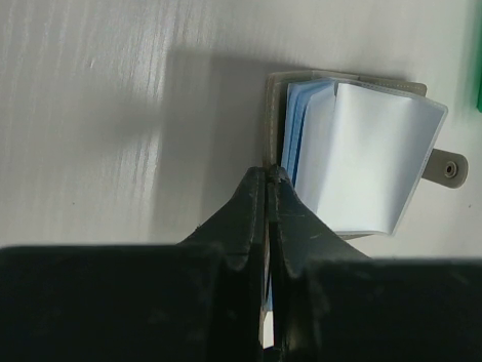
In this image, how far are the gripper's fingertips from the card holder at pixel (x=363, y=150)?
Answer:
About 6.9 cm from the card holder at pixel (x=363, y=150).
